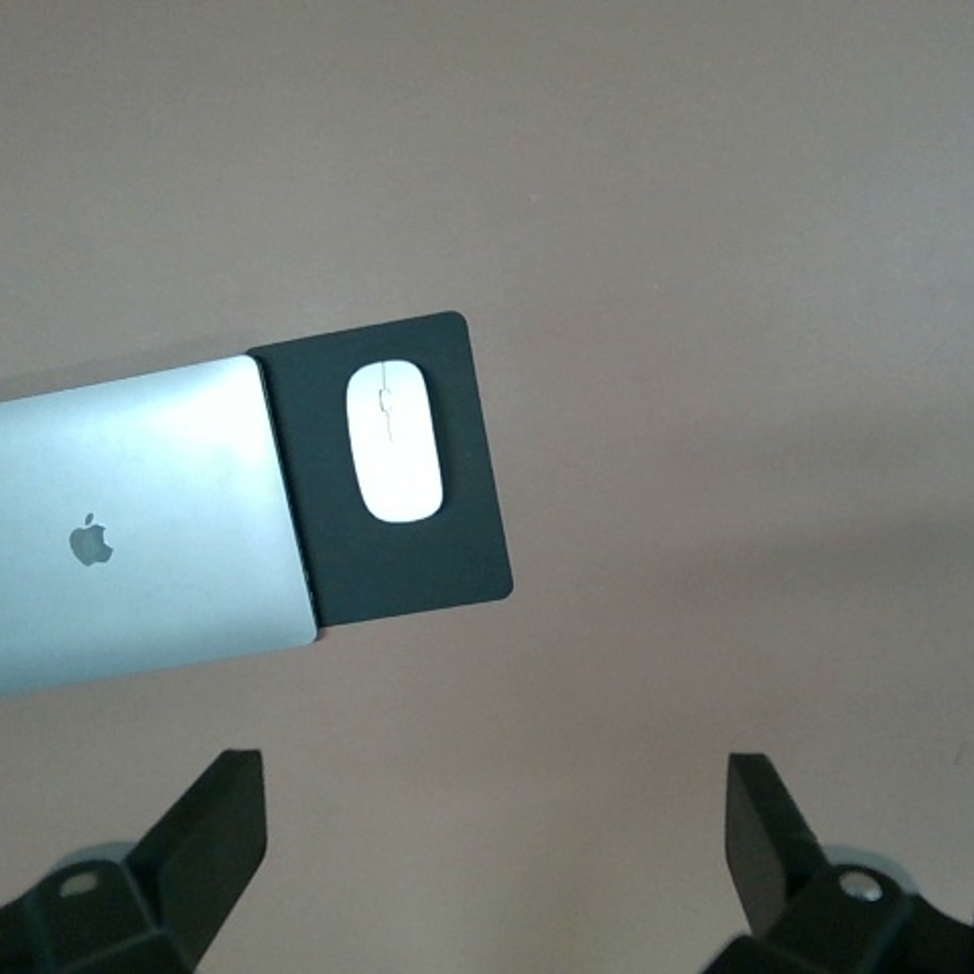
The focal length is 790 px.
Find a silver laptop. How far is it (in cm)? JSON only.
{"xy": [88, 532], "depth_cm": 56.7}
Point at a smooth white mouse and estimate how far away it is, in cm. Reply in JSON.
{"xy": [390, 425], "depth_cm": 55.2}
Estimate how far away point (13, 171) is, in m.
0.54
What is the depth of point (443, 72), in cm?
52.7
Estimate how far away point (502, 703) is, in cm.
58.4
